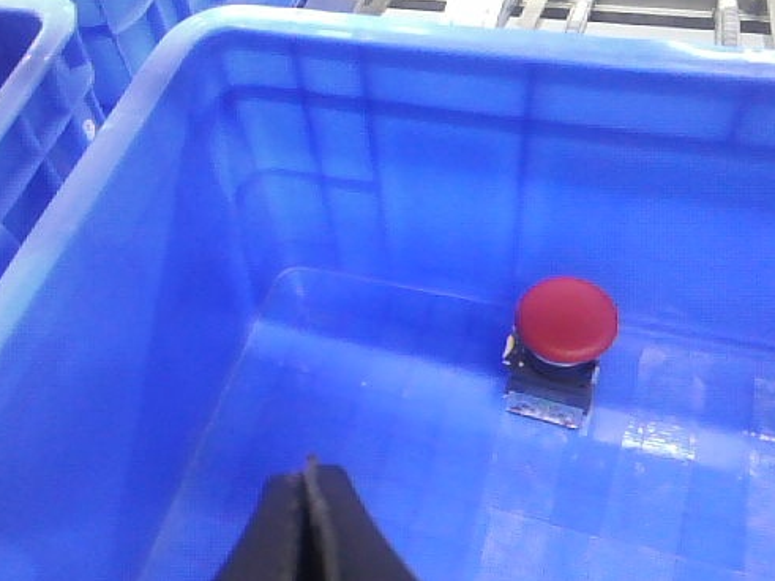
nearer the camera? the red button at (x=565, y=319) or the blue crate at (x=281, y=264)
It looks like the red button is nearer.
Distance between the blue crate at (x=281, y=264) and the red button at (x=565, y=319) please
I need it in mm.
164 mm or so.
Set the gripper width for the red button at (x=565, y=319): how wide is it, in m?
About 0.035 m, judging by the image.
